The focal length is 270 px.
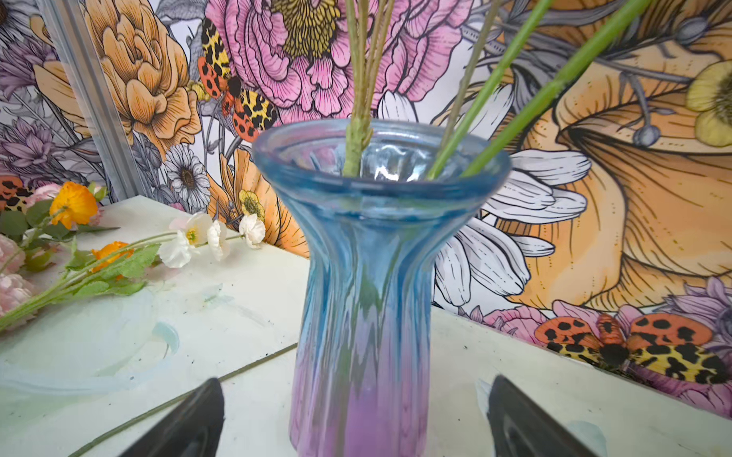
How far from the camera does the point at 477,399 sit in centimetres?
25.1

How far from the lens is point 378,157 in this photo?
0.470 ft

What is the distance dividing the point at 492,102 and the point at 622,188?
0.132m

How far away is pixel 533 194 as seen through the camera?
0.274 metres

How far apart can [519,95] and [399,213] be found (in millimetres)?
241

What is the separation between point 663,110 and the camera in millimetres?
218

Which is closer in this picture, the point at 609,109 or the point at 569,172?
the point at 609,109

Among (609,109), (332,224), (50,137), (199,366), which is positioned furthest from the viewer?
(50,137)

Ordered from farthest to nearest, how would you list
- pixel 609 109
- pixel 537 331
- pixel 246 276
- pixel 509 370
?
pixel 246 276, pixel 537 331, pixel 509 370, pixel 609 109

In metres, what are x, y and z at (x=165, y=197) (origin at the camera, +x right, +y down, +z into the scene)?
(-0.450, -0.065, 0.584)

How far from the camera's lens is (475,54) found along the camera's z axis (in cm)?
24.8

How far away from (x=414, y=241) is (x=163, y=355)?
0.305 m

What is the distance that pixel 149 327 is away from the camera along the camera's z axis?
289mm

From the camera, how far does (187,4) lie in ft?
1.212

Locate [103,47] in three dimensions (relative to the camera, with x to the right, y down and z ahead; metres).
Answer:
(-0.474, -0.306, 0.477)

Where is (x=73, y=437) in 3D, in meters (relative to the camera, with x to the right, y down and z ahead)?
(-0.233, 0.155, 0.196)

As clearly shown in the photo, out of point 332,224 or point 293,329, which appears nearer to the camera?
point 332,224

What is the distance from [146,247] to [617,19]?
51.2 centimetres

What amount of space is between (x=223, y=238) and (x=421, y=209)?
37.2 cm

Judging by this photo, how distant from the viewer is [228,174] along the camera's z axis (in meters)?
0.465

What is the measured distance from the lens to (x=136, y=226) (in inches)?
18.49

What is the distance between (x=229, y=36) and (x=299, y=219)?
0.388 m
